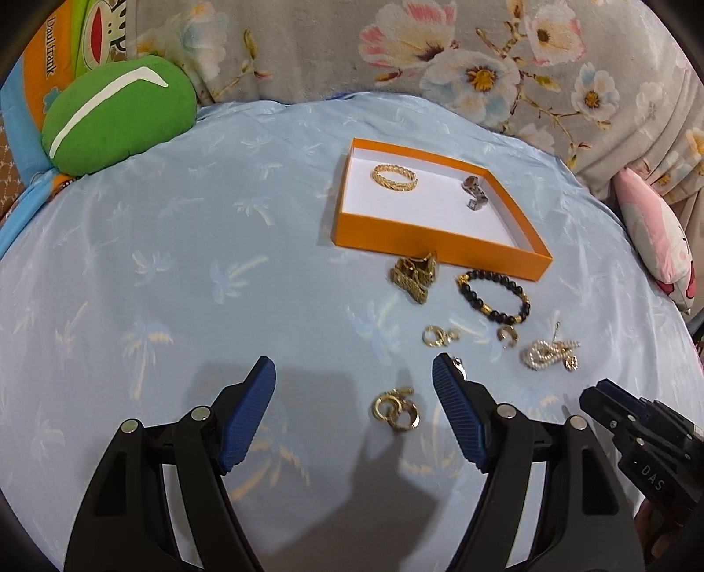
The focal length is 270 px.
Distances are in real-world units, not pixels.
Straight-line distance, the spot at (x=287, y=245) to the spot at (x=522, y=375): 204 millimetres.
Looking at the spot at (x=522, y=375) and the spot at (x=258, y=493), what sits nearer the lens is the spot at (x=258, y=493).
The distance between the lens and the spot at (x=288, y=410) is 126 millimetres.
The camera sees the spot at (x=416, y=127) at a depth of 422 millimetres.
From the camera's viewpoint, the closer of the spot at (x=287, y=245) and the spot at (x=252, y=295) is the spot at (x=252, y=295).
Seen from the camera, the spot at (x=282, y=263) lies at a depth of 196 millimetres.
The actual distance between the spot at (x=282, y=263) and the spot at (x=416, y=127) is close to 391 millimetres.
